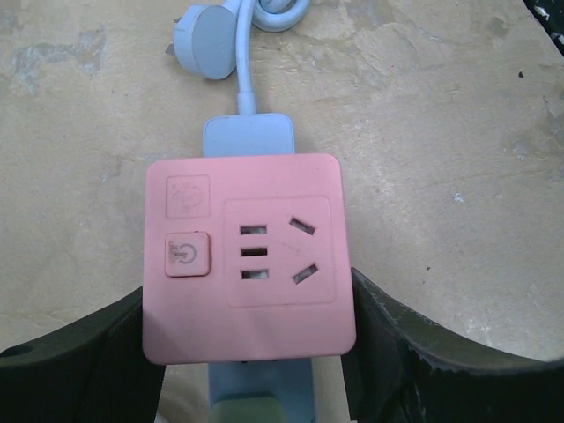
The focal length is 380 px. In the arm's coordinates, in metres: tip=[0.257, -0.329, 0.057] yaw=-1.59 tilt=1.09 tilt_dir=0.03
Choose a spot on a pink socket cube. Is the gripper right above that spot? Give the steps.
Pink socket cube: at (247, 256)
Where the gripper would land: (262, 276)
Error right in the picture ≈ 0.001 m
Error up in the picture ≈ 0.003 m
Picture right, in the arm's axes = (cos(yaw), sin(yaw)) = (cos(-1.59), sin(-1.59)) = (-0.019, -1.000)
Picture up, in the arm's axes = (-sin(yaw), cos(yaw)) = (1.000, -0.019)
Move = error right × picture right + error up × picture up = 0.001 × (-0.019, -1.000) + 0.003 × (1.000, -0.019) = (0.003, -0.001) m
Goal = tip + move = (0.257, -0.329) + (0.003, -0.001) = (0.260, -0.330) m
Distance to move = √(0.003² + (-0.001)²) = 0.003 m
Lined up (within 0.02 m)? 0.003 < 0.02, so yes
